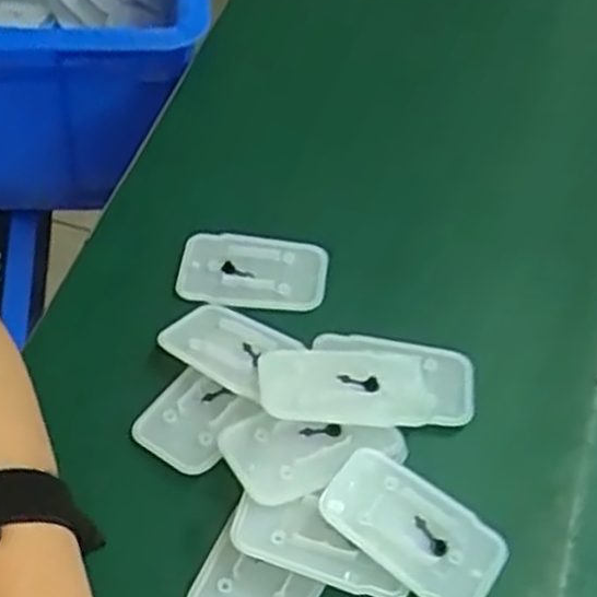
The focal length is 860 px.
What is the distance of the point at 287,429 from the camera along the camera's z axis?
352 millimetres

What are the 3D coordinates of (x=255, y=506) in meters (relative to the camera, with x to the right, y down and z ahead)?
(-0.016, 0.081, 0.329)

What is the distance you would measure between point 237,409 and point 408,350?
0.081 metres

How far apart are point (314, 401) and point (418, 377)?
0.177ft

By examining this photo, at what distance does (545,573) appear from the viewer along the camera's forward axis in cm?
33.1

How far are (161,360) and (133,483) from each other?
0.064 meters

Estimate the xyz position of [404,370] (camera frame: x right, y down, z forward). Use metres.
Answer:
(0.044, 0.033, 0.384)

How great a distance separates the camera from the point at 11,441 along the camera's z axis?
1.004 feet

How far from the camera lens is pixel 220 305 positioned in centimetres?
41.1

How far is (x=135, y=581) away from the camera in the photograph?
1.046 ft

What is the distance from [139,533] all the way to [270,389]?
8.1cm

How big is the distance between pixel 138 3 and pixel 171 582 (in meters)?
0.518

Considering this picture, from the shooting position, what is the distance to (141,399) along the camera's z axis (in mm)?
377

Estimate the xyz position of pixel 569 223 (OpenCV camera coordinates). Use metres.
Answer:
(0.130, -0.033, 0.469)

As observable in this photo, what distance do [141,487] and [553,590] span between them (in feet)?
0.534

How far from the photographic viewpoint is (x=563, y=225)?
0.469 metres

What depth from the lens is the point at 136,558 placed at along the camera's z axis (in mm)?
324

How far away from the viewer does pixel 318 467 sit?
1.120 ft
